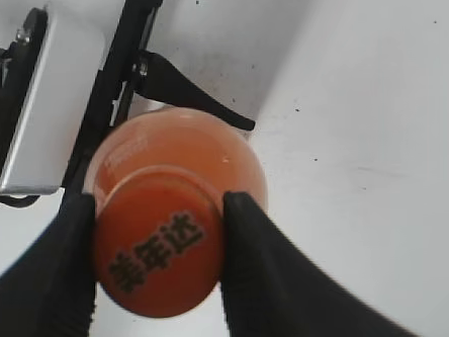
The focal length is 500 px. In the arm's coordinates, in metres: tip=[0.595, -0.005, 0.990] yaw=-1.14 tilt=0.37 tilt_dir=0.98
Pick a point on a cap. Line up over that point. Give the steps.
Cap: at (156, 254)
Spot straight below the gripper: (161, 230)
Gap right in the image ≈ 0.002 m
Gap up in the image ≈ 0.000 m
Image right, in the arm's axes = (cos(yaw), sin(yaw)) = (cos(-1.14), sin(-1.14)) = (0.418, -0.909)
Image up, in the arm's axes = (-sin(yaw), cos(yaw)) = (0.909, 0.418)
Move = gap right × image right + gap up × image up = 0.002 × (0.418, -0.909) + 0.000 × (0.909, 0.418) = (0.001, -0.002) m
New position = tip + move = (0.595, -0.005) + (0.001, -0.002) = (0.596, -0.007) m
Length of the move = √(0.001² + (-0.002)²) = 0.002 m
Lined up before the move (within 0.02 m)? 0.002 < 0.02, so yes
